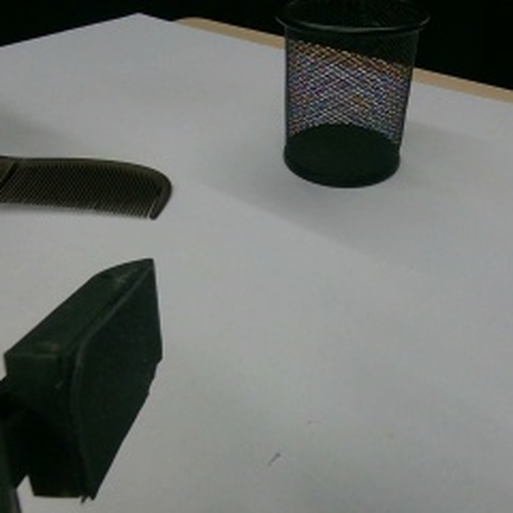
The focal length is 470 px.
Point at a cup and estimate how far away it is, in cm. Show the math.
Location: (343, 97)
Endpoints: (285, 94), (409, 94)
Size in the image = 409 − 285 = 124 px
Real size ≈ 7.6 cm
Distance = focal length × real size ÷ size in the image = 470 × 7.6 ÷ 124 = 28.8 cm
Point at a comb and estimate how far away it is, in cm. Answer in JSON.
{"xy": [82, 187], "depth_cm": 29.2}
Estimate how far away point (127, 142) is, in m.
0.35
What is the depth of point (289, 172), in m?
0.32
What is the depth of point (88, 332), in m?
0.07
